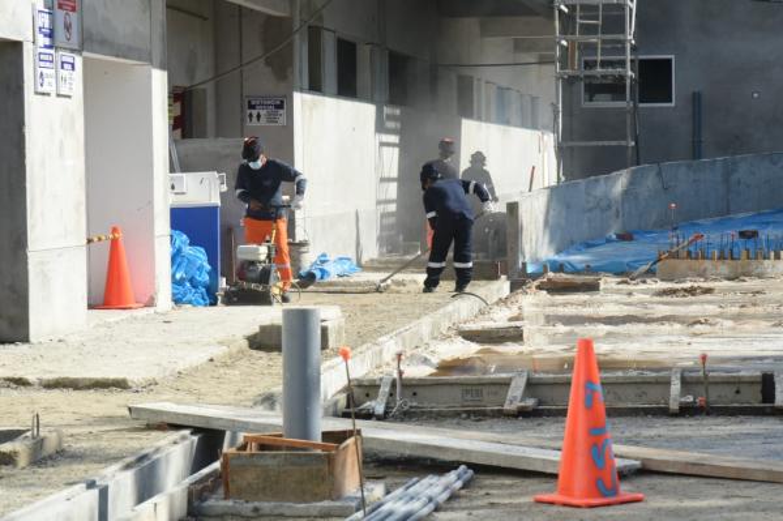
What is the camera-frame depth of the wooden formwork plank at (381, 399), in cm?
1210.9
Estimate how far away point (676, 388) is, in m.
12.031
